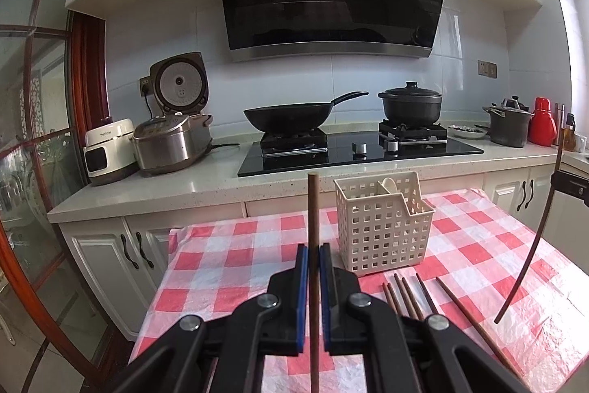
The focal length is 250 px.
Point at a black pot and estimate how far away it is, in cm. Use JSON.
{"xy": [411, 105], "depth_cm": 78.7}
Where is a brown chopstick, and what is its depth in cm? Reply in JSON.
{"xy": [494, 347], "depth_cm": 21.5}
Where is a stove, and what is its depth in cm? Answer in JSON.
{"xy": [279, 155], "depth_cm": 78.1}
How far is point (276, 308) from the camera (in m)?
0.073
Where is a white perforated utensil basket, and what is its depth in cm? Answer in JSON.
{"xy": [383, 230], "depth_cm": 36.5}
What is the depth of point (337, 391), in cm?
21.6
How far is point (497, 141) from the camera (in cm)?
85.1
